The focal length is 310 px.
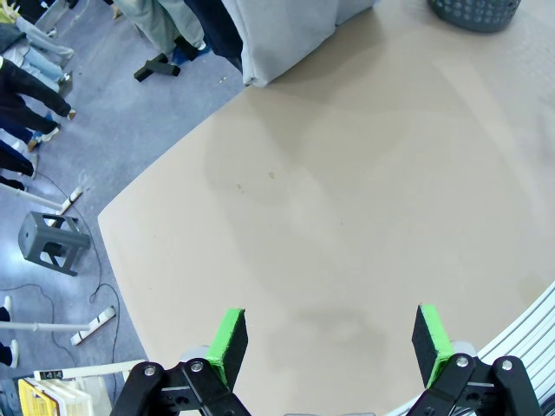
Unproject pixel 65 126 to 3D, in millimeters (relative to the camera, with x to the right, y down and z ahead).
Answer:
(-1885, -770, 2276)

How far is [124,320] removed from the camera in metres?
1.614

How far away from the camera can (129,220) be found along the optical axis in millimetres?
587

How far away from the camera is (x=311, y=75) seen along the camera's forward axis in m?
0.525

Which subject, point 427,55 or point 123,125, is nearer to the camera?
point 427,55

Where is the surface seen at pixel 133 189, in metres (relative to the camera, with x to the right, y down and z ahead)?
(-0.298, -0.048, 0.602)

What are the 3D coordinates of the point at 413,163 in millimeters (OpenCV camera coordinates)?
(202, -73, 433)

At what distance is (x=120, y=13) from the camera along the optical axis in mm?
2491

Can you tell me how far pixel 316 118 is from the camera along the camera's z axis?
0.502m

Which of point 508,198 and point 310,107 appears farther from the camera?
point 310,107

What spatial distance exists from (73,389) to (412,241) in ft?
5.130

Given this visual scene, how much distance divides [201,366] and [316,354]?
0.369 metres

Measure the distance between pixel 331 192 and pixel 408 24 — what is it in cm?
37.0

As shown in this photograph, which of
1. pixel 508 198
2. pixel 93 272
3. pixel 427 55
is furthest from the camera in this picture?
pixel 93 272

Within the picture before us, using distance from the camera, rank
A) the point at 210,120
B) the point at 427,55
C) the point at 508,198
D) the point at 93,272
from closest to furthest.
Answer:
the point at 508,198 < the point at 427,55 < the point at 210,120 < the point at 93,272

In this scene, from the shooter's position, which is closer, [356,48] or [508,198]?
[508,198]

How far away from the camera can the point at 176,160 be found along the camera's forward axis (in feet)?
1.898

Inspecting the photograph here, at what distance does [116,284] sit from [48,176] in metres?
1.379

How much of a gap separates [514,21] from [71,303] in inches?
101.95

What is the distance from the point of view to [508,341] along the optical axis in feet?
1.071

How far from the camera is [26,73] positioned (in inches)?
70.08

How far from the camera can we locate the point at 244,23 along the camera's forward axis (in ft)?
1.280

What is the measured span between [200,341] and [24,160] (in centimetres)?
287.6
